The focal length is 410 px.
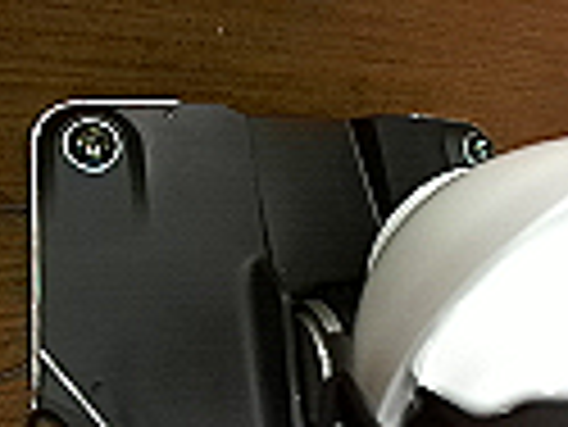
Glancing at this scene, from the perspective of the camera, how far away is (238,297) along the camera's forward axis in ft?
1.435

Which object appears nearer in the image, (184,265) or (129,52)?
(184,265)

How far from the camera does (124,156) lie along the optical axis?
1.459 ft

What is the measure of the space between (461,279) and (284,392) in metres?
0.307

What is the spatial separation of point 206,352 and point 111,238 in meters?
0.150

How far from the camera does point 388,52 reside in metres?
0.913

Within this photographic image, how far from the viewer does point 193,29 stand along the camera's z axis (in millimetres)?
797

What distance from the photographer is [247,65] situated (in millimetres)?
814

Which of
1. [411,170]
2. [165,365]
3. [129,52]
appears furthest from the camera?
[129,52]

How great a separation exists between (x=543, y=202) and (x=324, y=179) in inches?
16.83

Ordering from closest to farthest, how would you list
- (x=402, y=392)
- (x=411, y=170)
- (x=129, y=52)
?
(x=402, y=392)
(x=411, y=170)
(x=129, y=52)

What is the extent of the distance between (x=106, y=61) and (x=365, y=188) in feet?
1.652

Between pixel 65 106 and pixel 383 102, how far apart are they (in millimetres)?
663

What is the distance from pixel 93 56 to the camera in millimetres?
724

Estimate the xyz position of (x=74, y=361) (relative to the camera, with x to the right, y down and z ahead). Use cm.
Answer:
(-19.4, 13.7, 39.1)

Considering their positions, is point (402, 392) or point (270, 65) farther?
point (270, 65)

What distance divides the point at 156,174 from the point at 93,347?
0.183 m

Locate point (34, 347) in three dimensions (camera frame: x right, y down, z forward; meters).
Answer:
(-0.222, 0.119, 0.375)

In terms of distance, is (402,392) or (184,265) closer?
(402,392)

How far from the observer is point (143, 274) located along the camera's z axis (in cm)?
42.6

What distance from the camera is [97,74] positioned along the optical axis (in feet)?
2.368

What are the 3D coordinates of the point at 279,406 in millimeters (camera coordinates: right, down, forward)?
(-4, 195, 417)

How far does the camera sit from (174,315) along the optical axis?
42.2 cm
